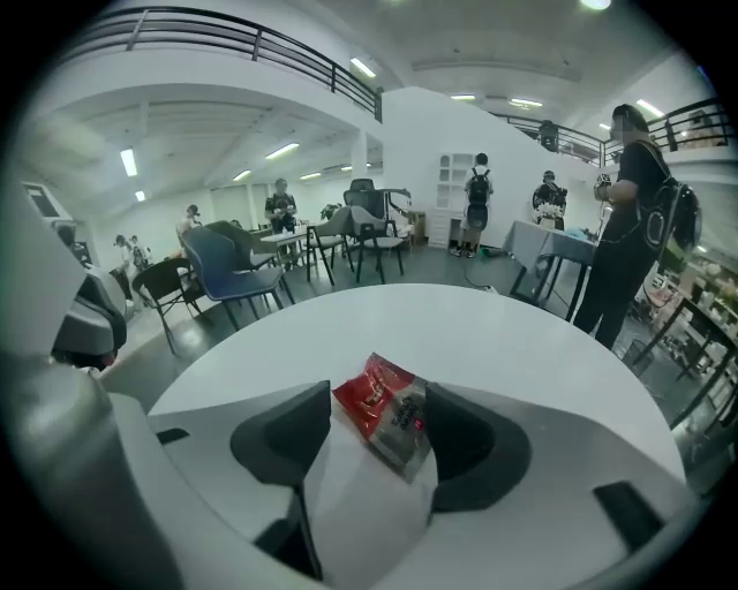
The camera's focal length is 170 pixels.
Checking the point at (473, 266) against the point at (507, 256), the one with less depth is the point at (473, 266).
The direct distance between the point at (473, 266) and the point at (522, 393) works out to 2.76 m.
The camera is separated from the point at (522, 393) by 0.11 m.
